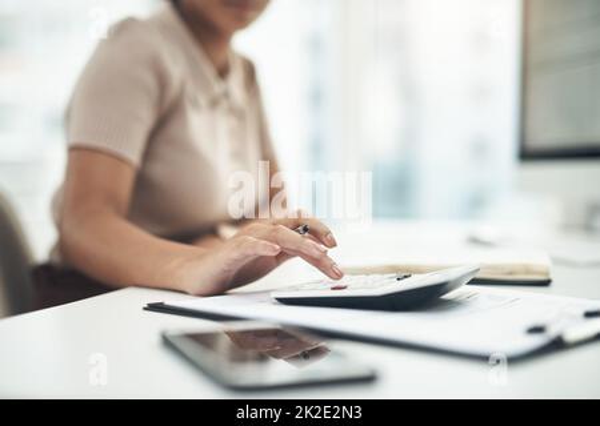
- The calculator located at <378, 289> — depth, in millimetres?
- Maybe 815 millimetres.
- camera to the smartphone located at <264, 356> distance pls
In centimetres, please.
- About 68.4 centimetres.
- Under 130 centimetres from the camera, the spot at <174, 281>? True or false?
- true
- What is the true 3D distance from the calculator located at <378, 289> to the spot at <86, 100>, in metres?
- Estimated: 0.504 metres.
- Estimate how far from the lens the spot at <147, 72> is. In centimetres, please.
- Roughly 118.7 centimetres from the viewpoint.
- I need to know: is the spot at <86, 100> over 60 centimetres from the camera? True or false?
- true
